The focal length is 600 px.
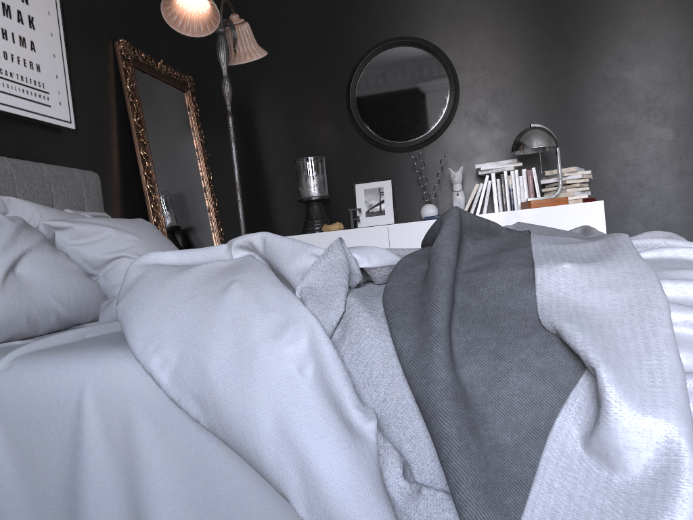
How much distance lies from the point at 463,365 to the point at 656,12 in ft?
15.0

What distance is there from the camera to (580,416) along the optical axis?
92 centimetres

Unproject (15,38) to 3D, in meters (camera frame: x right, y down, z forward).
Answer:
(-1.56, -1.10, 2.83)

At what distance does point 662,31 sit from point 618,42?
0.32 metres

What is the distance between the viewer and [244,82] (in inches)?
204

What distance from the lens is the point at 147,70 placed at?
401cm

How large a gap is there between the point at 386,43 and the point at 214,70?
1.52 m

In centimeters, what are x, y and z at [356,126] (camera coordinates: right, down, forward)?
(8, -120, 497)

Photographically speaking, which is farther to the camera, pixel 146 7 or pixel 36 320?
pixel 146 7

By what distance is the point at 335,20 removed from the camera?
4.99 m

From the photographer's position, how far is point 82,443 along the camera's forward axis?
50.6 inches

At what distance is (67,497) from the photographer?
131 cm

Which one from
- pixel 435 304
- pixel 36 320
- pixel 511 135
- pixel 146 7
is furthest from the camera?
pixel 511 135

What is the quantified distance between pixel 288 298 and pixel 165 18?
2671 millimetres

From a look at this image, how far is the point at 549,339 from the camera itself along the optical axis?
1.01m

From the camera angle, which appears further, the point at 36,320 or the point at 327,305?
the point at 36,320

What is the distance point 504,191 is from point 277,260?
3309mm

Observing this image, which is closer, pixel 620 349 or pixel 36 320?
pixel 620 349

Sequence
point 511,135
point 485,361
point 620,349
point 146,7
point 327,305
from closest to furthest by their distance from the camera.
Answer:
point 620,349 → point 485,361 → point 327,305 → point 146,7 → point 511,135

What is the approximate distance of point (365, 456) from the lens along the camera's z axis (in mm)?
960

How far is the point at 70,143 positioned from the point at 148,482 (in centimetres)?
251

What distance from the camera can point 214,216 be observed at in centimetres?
459

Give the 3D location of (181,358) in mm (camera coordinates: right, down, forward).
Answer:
(-340, 178, 1232)
